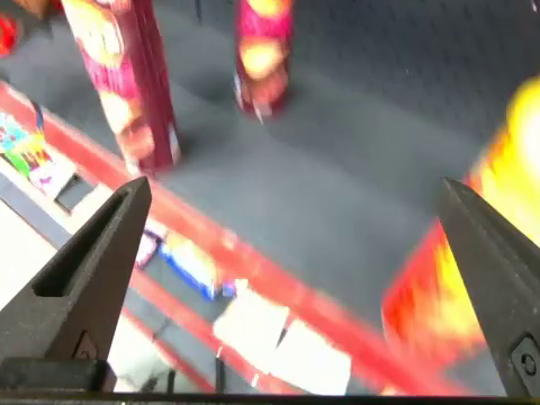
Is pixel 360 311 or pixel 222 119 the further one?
pixel 222 119

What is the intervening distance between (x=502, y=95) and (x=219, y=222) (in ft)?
1.15

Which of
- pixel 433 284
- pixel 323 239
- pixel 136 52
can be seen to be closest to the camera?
pixel 433 284

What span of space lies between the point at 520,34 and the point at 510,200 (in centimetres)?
30.4

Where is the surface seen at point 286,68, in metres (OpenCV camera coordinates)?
(0.019, -0.157, 0.434)

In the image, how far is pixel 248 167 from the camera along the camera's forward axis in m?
0.41

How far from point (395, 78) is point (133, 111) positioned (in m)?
0.34

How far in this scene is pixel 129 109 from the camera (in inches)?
13.01

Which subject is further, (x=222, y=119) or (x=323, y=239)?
(x=222, y=119)

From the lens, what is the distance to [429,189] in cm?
40.1

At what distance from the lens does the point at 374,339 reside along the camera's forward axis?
30.6 cm

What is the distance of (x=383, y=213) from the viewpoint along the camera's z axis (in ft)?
1.24

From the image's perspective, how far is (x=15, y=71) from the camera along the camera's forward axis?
1.644 feet

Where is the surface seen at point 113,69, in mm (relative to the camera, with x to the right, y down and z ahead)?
(-128, -108, 298)

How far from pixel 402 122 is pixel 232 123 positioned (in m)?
0.21

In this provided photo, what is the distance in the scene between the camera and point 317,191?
15.32 inches

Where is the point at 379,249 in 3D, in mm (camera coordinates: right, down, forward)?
(103, 44, 351)

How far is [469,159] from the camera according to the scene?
433mm

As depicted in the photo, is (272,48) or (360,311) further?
(272,48)

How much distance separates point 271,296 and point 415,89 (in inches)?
12.91

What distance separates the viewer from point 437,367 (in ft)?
0.96

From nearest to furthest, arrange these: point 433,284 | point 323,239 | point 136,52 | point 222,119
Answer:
point 433,284 → point 136,52 → point 323,239 → point 222,119

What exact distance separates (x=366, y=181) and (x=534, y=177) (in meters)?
0.24
